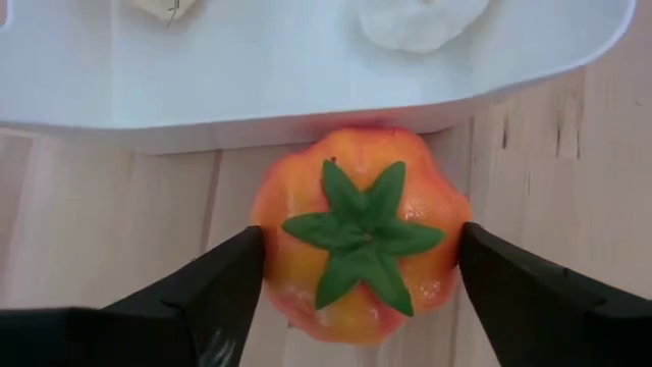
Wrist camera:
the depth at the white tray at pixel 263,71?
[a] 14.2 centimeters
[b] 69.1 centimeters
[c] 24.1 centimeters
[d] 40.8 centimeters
a

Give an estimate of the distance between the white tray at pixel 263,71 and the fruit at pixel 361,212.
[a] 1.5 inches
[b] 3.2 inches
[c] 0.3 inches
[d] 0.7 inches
b

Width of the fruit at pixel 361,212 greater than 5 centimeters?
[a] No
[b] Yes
b

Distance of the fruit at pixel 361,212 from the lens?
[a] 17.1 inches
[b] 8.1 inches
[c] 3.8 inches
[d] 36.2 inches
c

